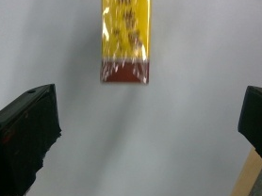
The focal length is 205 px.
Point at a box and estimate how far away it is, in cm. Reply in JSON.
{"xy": [125, 27], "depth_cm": 9.2}
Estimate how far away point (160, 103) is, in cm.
22.1
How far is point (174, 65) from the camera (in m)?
0.214
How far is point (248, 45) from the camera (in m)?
0.206
